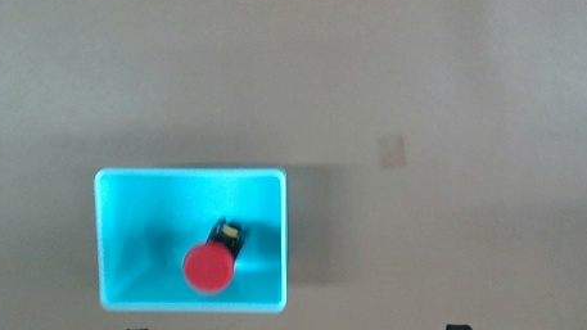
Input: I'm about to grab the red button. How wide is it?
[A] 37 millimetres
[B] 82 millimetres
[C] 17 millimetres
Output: A
